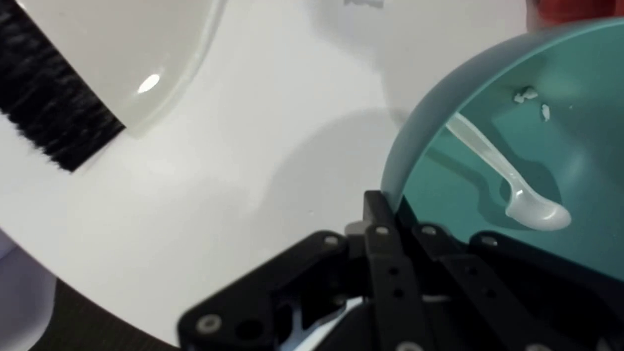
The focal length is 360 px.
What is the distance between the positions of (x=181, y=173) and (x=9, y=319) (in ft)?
1.19

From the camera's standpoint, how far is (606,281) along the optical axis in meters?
0.10

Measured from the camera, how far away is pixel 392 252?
4.34 inches

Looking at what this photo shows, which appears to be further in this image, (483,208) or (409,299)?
(483,208)

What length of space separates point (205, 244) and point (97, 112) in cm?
13.7

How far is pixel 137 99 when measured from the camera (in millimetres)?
245

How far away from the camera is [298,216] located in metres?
0.33

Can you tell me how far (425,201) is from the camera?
198mm

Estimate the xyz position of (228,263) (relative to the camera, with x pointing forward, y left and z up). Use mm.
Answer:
(333, 76, -80)

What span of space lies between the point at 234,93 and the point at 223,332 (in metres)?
0.22

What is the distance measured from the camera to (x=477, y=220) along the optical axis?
0.683ft

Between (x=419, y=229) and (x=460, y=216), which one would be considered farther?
(x=460, y=216)

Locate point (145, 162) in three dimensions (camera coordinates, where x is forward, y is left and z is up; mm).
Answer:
(284, 129, 10)

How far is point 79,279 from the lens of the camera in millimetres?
311

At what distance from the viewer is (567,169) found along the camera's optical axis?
20.2cm

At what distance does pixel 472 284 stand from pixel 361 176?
232mm

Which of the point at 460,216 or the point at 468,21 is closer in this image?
the point at 460,216

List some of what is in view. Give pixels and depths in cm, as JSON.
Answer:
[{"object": "white spoon", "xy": [537, 209], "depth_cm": 20.1}, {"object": "blue bowl", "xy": [601, 144], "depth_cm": 19.3}]
